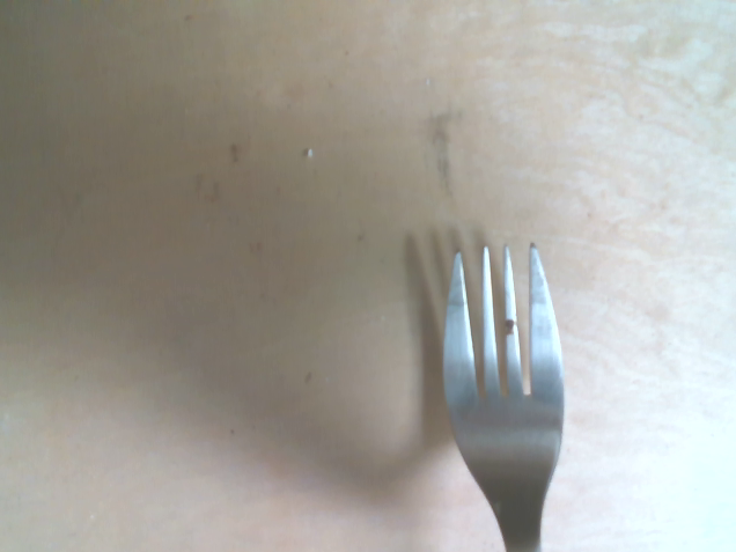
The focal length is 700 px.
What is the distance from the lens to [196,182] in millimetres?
158

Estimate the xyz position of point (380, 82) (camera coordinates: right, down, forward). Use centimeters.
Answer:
(0.3, -4.4, 15.8)

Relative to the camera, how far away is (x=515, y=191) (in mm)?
161

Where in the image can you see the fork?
[505, 433]

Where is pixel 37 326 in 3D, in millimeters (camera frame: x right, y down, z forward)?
(-74, 11, 159)

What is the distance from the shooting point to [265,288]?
0.523 feet

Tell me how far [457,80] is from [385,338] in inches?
2.40

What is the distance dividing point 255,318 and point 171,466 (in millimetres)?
39

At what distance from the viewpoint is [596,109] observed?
161mm

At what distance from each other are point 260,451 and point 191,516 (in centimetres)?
2.1

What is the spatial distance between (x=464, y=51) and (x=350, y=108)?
0.095 feet

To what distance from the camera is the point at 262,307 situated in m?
0.16

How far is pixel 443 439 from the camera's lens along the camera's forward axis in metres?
0.16

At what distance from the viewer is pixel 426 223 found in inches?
6.31

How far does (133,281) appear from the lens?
15.9cm
